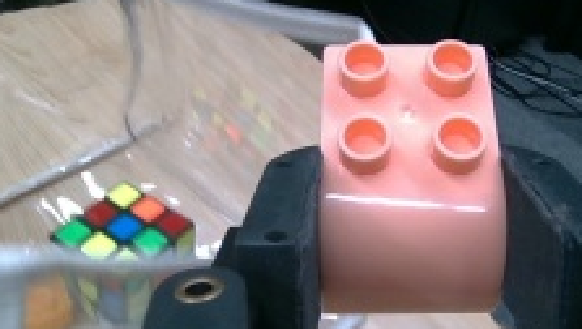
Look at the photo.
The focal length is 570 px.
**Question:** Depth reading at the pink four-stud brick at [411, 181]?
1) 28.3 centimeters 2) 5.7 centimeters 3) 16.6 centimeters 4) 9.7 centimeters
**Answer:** 4

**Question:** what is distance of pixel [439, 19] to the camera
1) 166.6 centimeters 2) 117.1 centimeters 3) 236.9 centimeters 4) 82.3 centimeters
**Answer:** 1

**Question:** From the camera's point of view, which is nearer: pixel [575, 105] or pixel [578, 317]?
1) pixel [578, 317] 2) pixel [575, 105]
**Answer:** 1

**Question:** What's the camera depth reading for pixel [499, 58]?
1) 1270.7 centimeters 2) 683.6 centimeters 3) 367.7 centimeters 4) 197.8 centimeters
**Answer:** 4

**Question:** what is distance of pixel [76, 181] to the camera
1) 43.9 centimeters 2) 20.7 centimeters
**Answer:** 1

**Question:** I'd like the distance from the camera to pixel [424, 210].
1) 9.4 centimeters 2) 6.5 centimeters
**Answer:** 1

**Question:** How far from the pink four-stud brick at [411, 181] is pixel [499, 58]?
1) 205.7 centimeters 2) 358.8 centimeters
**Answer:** 1

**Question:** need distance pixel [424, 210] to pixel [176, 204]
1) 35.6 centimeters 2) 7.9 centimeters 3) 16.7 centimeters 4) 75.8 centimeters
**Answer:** 1

